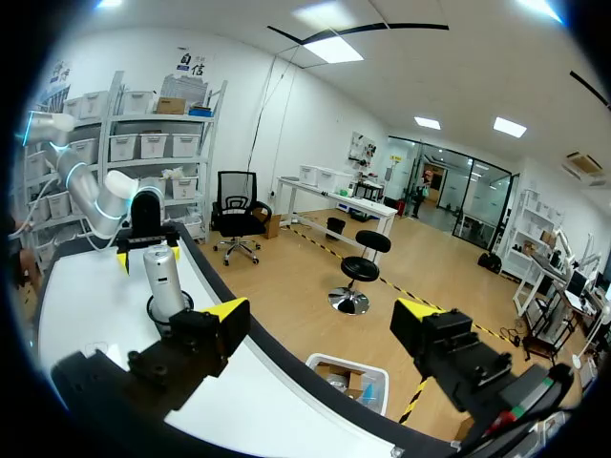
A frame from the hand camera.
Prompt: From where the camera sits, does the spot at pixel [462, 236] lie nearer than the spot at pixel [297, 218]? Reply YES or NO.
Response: NO.

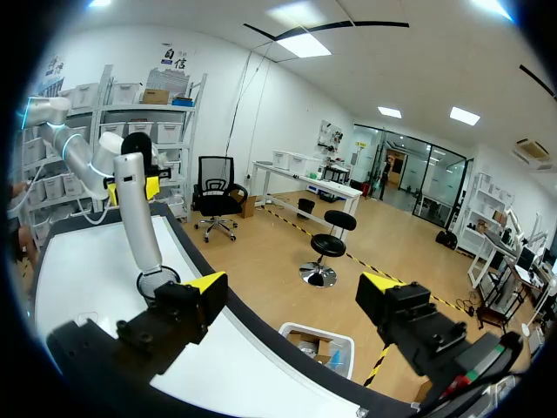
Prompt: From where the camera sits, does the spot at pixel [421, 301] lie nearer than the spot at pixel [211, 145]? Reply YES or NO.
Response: YES.

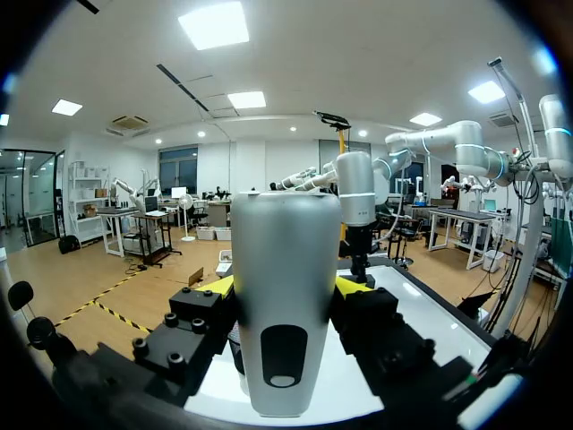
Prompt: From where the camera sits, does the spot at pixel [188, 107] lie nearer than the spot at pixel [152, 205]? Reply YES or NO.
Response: NO.

